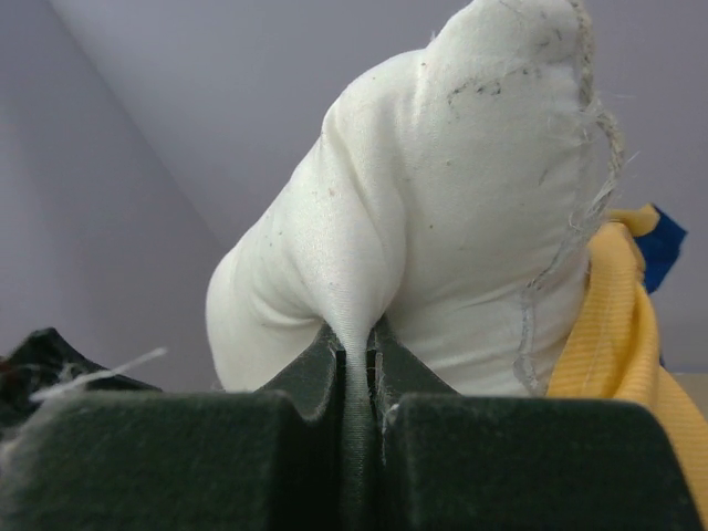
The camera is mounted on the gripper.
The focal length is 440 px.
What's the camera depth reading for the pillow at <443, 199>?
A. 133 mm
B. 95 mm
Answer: A.
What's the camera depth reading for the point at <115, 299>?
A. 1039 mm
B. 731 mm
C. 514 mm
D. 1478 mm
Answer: B.
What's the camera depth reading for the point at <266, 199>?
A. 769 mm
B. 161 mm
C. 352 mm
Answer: A.
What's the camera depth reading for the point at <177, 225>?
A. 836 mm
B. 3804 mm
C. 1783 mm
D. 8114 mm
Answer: A.
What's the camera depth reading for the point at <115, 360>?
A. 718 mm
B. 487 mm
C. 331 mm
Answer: A.
